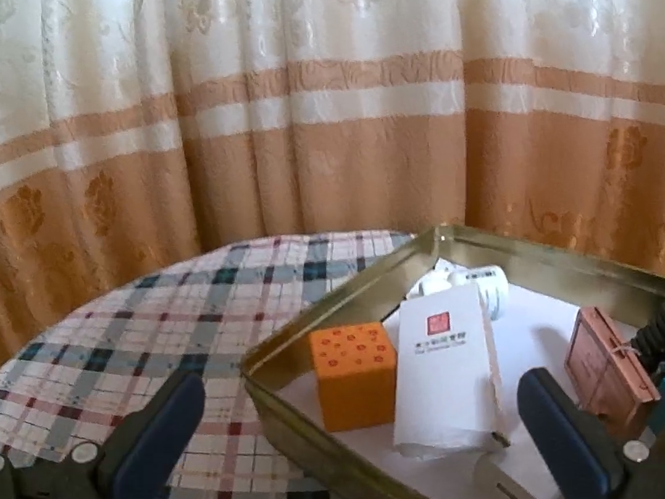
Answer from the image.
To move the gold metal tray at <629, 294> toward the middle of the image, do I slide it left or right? left
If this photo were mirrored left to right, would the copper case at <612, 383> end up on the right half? no
